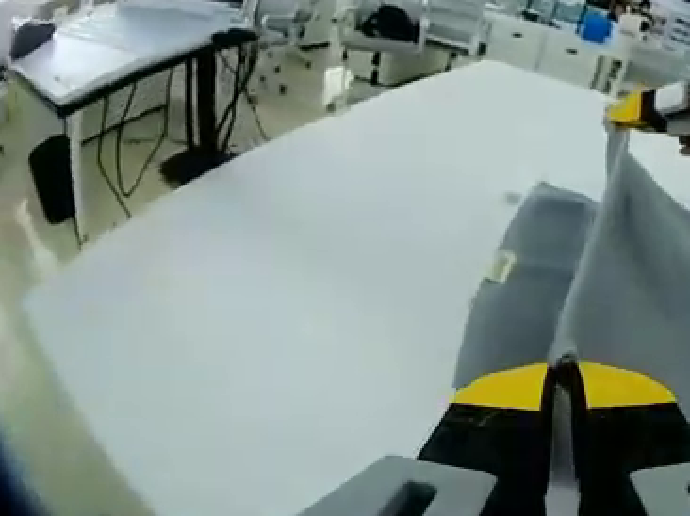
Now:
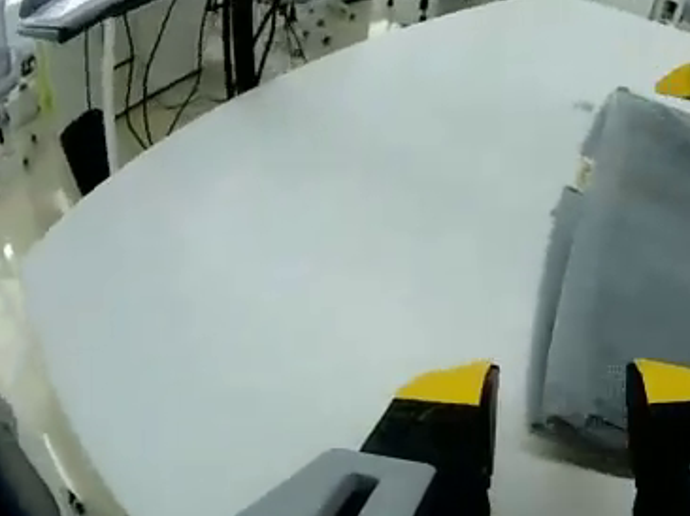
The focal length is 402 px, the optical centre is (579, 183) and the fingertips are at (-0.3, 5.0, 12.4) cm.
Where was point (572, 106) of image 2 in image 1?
[499, 196]
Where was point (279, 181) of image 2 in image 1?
[249, 259]
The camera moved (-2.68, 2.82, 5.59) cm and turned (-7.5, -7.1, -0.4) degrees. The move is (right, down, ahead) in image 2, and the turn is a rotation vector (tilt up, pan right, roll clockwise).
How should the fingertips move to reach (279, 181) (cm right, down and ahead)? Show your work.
In image 1: (249, 259)
Lens distortion: too large to triangulate
Depth by eye ≈ 17.9 cm
Right of the camera ≈ -16.8 cm
Down from the camera ≈ -0.1 cm
Offset = (right, down, depth) − fingertips = (-16.8, -0.1, 17.9) − (-0.3, 5.0, 12.4) = (-16.5, -5.1, 5.5) cm
Between the fingers? no
